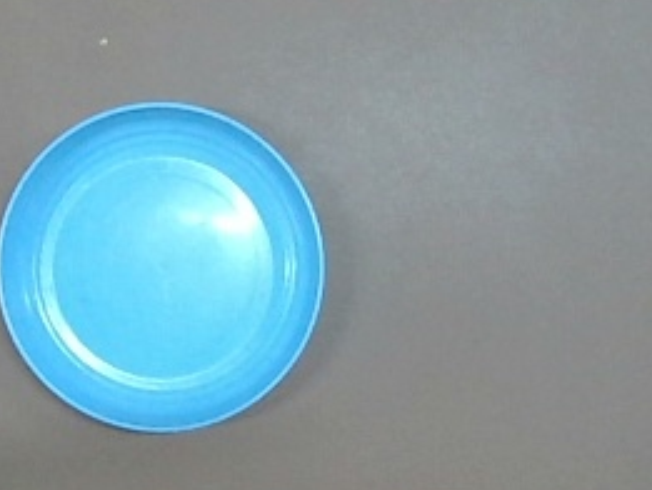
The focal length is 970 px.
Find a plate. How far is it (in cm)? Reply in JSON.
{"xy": [161, 248], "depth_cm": 59.1}
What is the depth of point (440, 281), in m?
0.60
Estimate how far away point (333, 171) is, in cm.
59.8
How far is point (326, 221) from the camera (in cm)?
60.0
